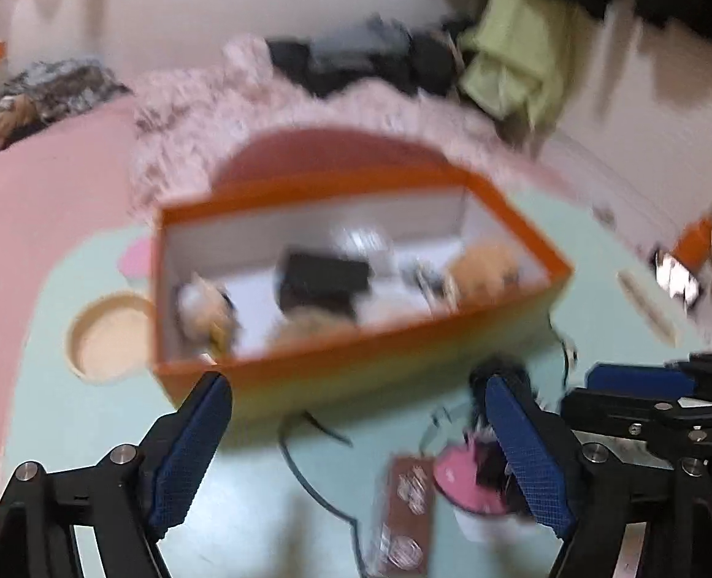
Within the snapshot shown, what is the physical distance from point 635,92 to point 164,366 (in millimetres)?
1082

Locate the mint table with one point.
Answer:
(114,441)

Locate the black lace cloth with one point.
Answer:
[485, 468]

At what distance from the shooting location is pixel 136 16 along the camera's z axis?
2.786 ft

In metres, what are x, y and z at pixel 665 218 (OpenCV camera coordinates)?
(0.753, -0.163, 0.681)

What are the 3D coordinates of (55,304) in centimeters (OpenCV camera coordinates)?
(-24.2, 1.5, 23.5)

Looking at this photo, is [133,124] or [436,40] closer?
[133,124]

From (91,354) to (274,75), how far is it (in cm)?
89.1

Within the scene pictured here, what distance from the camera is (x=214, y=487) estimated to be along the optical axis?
173 mm

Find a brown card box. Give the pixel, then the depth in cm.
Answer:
[402,520], 15.5 cm

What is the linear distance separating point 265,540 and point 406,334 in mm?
132

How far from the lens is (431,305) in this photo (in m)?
0.283

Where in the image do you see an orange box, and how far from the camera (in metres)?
(359, 355), 0.192 metres

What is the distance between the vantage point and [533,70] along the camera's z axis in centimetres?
85.2

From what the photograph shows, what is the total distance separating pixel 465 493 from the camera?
0.174m

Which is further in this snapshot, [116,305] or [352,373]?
[116,305]

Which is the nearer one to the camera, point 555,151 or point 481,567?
point 481,567

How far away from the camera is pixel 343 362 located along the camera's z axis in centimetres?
19.2

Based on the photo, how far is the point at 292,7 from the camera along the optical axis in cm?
101.0

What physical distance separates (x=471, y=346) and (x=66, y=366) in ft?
0.920

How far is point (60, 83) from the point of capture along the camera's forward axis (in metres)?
0.796
